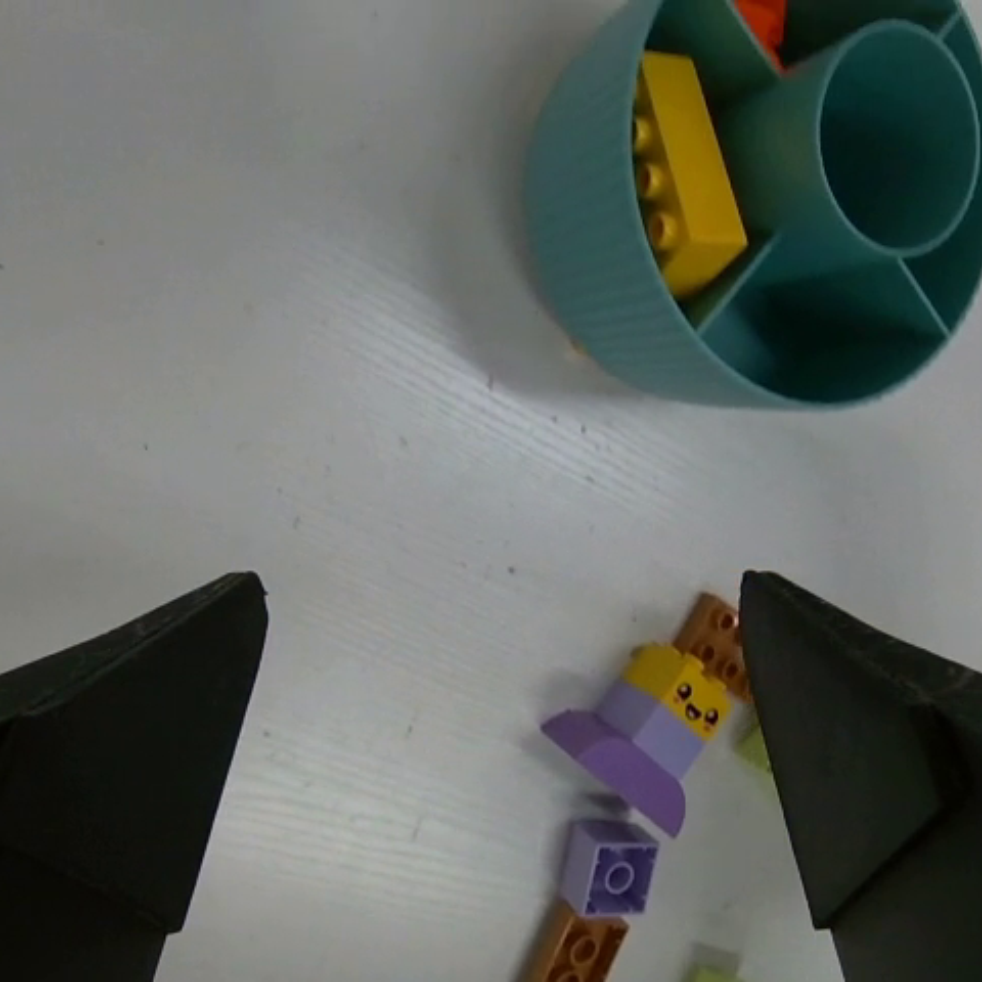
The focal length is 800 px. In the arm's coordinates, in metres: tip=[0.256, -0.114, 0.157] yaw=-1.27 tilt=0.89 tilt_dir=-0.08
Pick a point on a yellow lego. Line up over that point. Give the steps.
Yellow lego: at (682, 185)
Going straight down, the gripper lands at: (335, 518)
Offset right in the picture ≈ 0.076 m
Offset up in the picture ≈ 0.097 m
Picture right, in the arm's axes = (cos(yaw), sin(yaw)) = (cos(-1.27), sin(-1.27)) = (0.296, -0.955)
Picture up, in the arm's axes = (-sin(yaw), cos(yaw)) = (0.955, 0.296)
Move = offset right × picture right + offset up × picture up = 0.076 × (0.296, -0.955) + 0.097 × (0.955, 0.296) = (0.115, -0.044) m
Target = tip + move = (0.256, -0.114) + (0.115, -0.044) = (0.371, -0.158) m
Distance to move = √(0.115² + (-0.044)²) = 0.123 m
Already lined up (within 0.02 m)? 0.123 ≥ 0.02, so no
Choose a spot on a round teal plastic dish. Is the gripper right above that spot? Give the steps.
Round teal plastic dish: at (860, 152)
Going straight down, the gripper lands at: (335, 518)
Offset right in the picture ≈ 0.157 m
Offset up in the picture ≈ 0.121 m
Picture right, in the arm's axes = (cos(yaw), sin(yaw)) = (cos(-1.27), sin(-1.27)) = (0.296, -0.955)
Picture up, in the arm's axes = (-sin(yaw), cos(yaw)) = (0.955, 0.296)
Move = offset right × picture right + offset up × picture up = 0.157 × (0.296, -0.955) + 0.121 × (0.955, 0.296) = (0.162, -0.114) m
Target = tip + move = (0.256, -0.114) + (0.162, -0.114) = (0.418, -0.228) m
Distance to move = √(0.162² + (-0.114)²) = 0.198 m
Lined up (within 0.02 m)? 0.198 ≥ 0.02, so no
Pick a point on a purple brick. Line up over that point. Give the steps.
Purple brick: at (610, 854)
Going straight down, the gripper lands at: (335, 518)
Offset right in the picture ≈ 0.106 m
Offset up in the picture ≈ -0.145 m
Picture right, in the arm's axes = (cos(yaw), sin(yaw)) = (cos(-1.27), sin(-1.27)) = (0.296, -0.955)
Picture up, in the arm's axes = (-sin(yaw), cos(yaw)) = (0.955, 0.296)
Move = offset right × picture right + offset up × picture up = 0.106 × (0.296, -0.955) + (-0.145) × (0.955, 0.296) = (-0.107, -0.144) m
Target = tip + move = (0.256, -0.114) + (-0.107, -0.144) = (0.149, -0.258) m
Distance to move = √((-0.107)² + (-0.144)²) = 0.179 m
Already lined up (within 0.02 m)? 0.179 ≥ 0.02, so no
